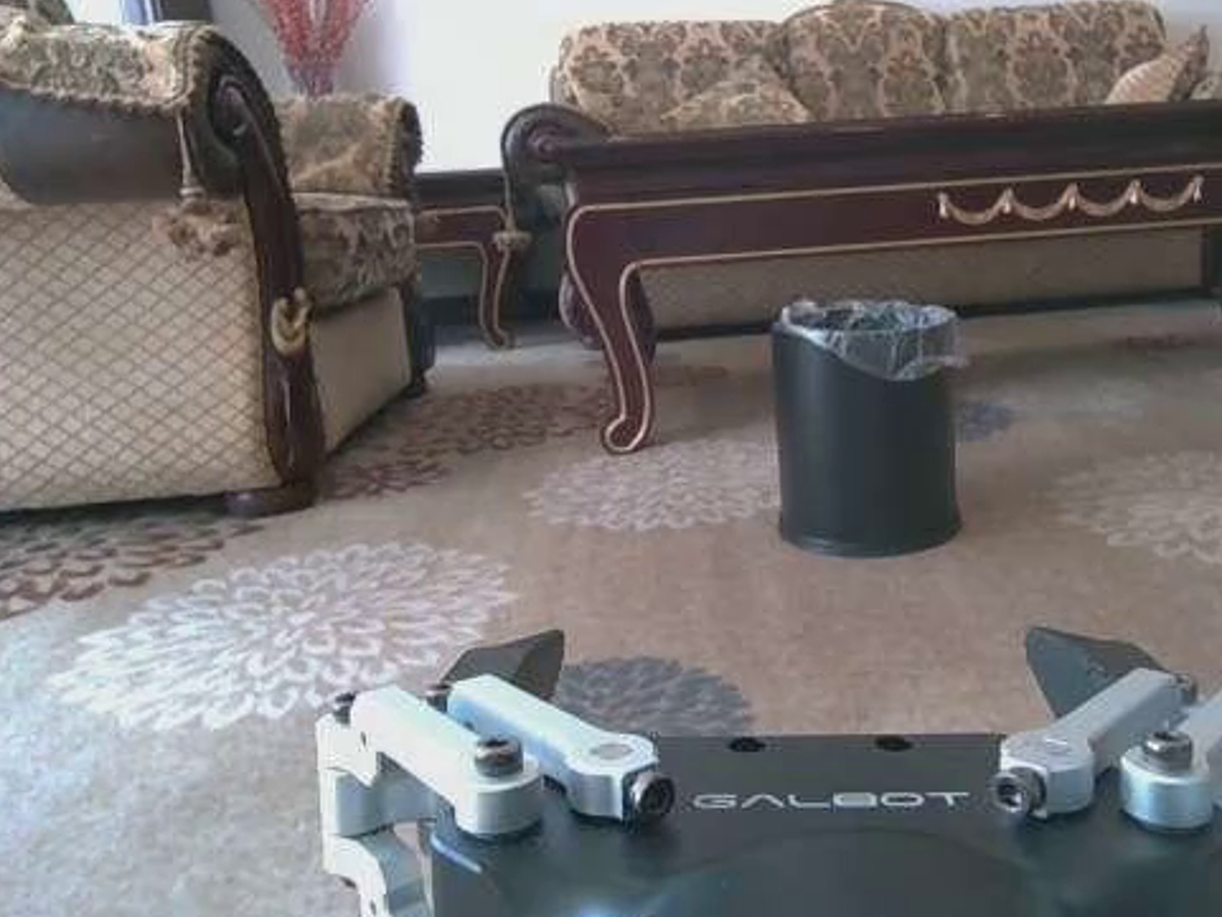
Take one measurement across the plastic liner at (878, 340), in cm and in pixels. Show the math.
Physical size ≈ 16.3 cm
Endpoints: (809, 340), (959, 340)
Size in the image = 959 - 809 = 150 px
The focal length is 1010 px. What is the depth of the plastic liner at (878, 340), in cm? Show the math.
Distance from the camera = focal length · physical size / size in the image = 1010 · 16.3 / 150 = 109.8 cm
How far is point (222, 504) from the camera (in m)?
1.519
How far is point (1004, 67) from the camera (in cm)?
331.1
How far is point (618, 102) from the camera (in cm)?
282.7
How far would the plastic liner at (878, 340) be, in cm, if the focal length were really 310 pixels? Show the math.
Distance from the camera = focal length · physical size / size in the image = 310 · 16.3 / 150 = 33.7 cm
